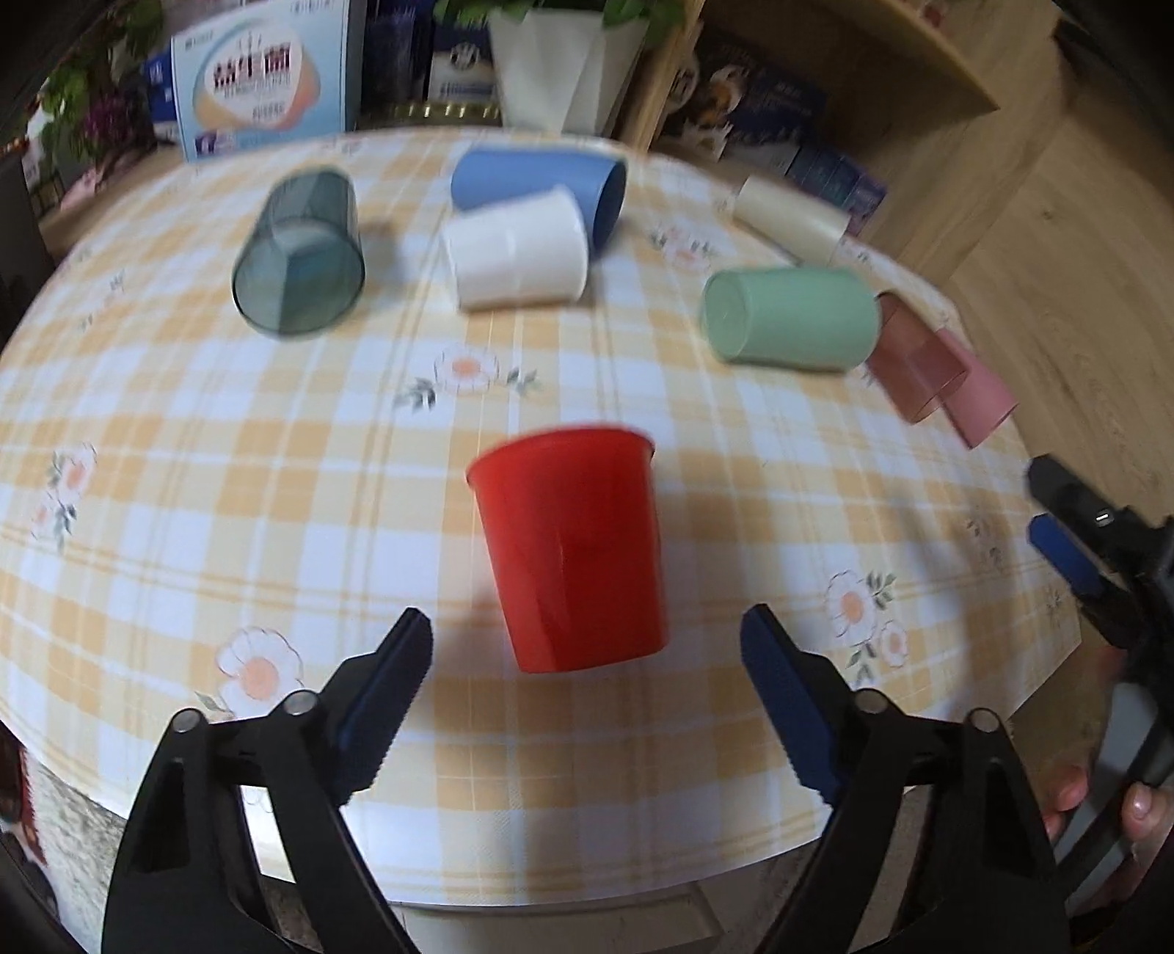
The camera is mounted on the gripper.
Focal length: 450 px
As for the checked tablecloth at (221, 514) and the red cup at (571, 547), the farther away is the checked tablecloth.
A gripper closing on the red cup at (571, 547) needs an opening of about 5cm.
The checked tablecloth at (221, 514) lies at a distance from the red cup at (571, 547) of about 15cm.
